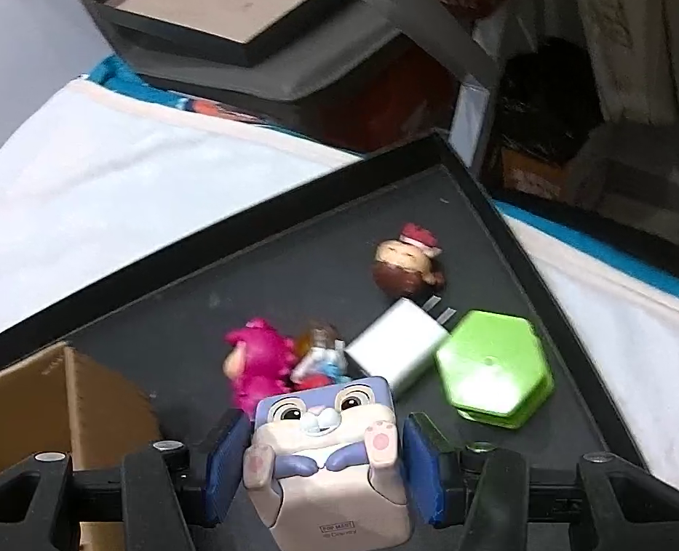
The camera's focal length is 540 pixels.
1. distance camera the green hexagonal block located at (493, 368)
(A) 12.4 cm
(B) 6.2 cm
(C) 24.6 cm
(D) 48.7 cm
(C) 24.6 cm
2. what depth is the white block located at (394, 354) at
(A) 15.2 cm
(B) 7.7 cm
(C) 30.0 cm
(C) 30.0 cm
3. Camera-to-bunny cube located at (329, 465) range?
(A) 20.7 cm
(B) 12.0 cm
(B) 12.0 cm
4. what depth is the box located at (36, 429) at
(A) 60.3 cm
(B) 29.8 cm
(B) 29.8 cm
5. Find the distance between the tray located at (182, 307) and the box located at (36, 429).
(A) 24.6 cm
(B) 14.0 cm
(B) 14.0 cm
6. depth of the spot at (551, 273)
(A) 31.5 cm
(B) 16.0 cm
(A) 31.5 cm
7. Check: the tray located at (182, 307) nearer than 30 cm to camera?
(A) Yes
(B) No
(B) No
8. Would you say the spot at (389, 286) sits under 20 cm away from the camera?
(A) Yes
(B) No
(B) No
